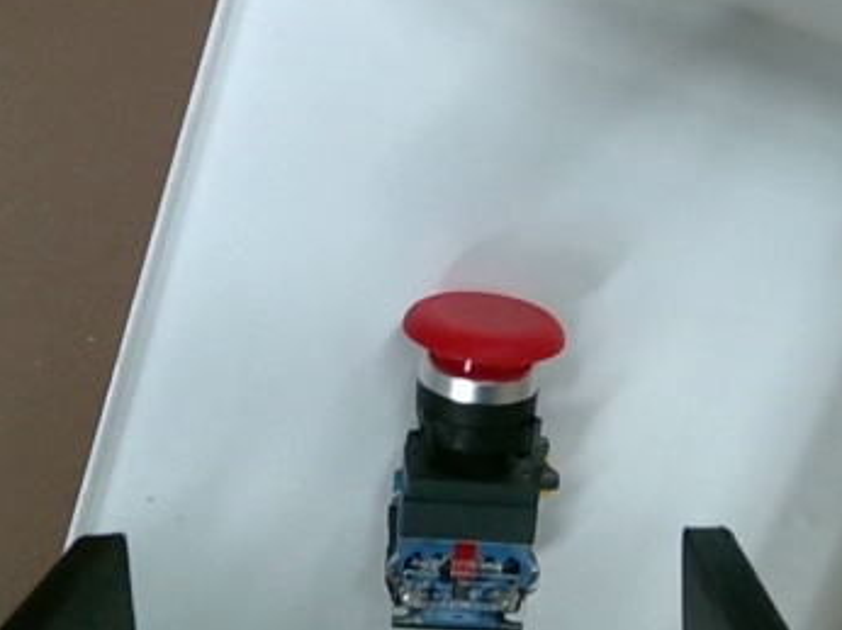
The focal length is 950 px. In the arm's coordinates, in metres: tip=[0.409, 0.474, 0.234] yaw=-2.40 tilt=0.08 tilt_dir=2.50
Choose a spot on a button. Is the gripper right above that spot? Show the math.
Button: pixel (475, 458)
Going straight down, the gripper lands at: (415, 409)
Offset right in the picture ≈ 0.014 m
Offset up in the picture ≈ -0.010 m
Picture right, in the arm's axes = (cos(yaw), sin(yaw)) = (cos(-2.40), sin(-2.40)) = (-0.737, -0.675)
Picture up, in the arm's axes = (-sin(yaw), cos(yaw)) = (0.675, -0.737)
Move = offset right × picture right + offset up × picture up = 0.014 × (-0.737, -0.675) + (-0.010) × (0.675, -0.737) = (-0.017, -0.002) m
Target = tip + move = (0.409, 0.474) + (-0.017, -0.002) = (0.392, 0.472) m
Length of the move = √((-0.017)² + (-0.002)²) = 0.017 m
Lined up (within 0.02 m)? 0.017 < 0.02, so yes
